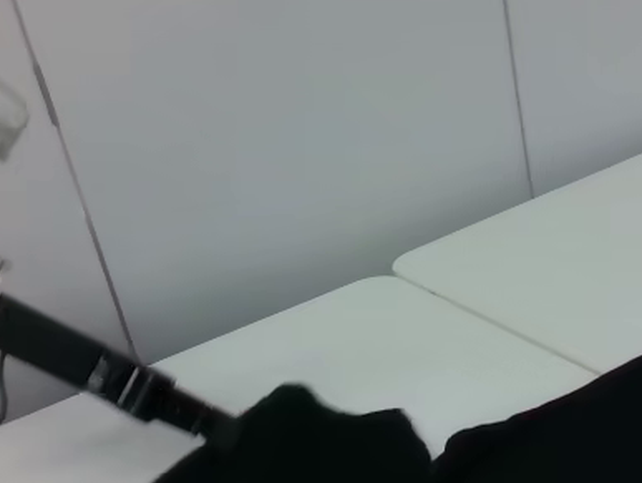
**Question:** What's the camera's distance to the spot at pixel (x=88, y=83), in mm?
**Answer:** 745mm.

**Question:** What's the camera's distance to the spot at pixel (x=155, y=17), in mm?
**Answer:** 751mm.

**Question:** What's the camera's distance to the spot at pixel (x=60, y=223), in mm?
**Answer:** 764mm.

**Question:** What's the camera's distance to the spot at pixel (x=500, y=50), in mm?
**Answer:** 876mm.

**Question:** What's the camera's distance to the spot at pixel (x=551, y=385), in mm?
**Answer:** 592mm.

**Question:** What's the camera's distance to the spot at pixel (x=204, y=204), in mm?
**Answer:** 804mm.

